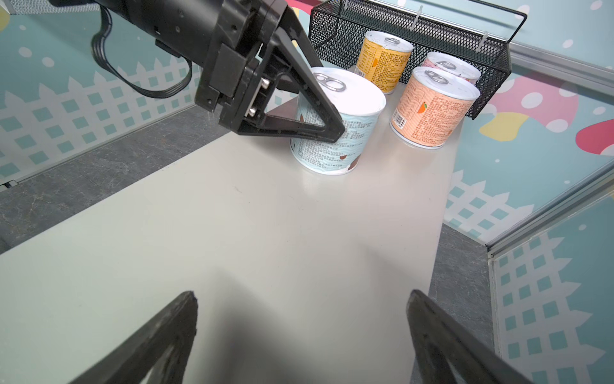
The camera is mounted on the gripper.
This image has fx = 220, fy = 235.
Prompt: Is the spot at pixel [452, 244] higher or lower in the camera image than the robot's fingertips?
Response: Higher.

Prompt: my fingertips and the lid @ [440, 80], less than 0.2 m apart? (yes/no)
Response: No.

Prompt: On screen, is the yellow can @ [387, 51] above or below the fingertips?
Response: Above.

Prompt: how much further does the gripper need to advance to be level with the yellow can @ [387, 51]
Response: 0.288 m.

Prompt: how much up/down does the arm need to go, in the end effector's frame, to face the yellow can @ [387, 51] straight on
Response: 0.107 m up.

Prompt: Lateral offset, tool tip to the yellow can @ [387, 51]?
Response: 0.125 m right.

